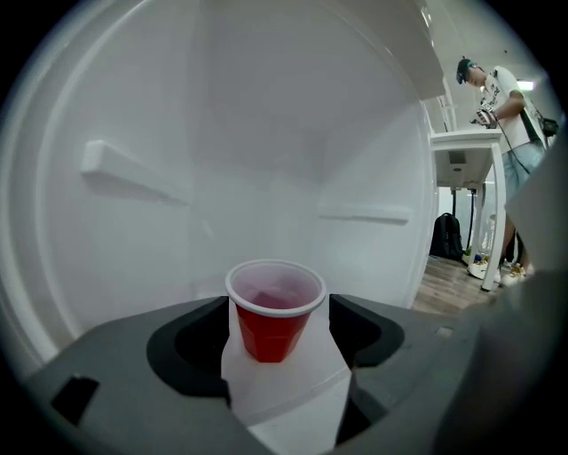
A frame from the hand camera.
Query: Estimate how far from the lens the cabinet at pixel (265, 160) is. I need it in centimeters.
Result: 16.8 centimeters
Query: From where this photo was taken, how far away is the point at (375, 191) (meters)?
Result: 0.139 meters
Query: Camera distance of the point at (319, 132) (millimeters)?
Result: 186 millimeters
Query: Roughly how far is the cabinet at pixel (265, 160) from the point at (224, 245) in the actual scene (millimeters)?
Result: 126 millimeters
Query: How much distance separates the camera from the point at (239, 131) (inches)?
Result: 5.8 inches
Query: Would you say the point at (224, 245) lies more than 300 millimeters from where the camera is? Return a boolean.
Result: false
